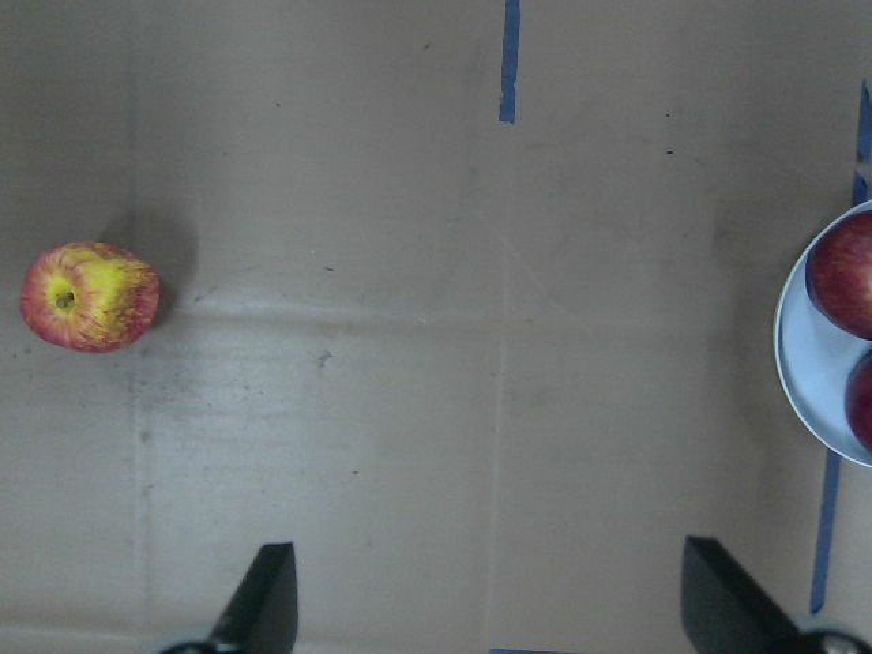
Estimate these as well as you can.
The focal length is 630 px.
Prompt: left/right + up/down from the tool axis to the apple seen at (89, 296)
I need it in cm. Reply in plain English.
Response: The move is 21.6 cm left and 5.5 cm up.

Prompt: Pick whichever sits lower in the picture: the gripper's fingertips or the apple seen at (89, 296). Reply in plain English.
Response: The gripper's fingertips are lower in the picture.

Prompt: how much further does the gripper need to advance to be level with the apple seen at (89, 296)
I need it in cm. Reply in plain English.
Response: Approximately 21.0 cm.

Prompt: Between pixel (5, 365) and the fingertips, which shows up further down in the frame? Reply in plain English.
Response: In the frame, the fingertips appear further down.

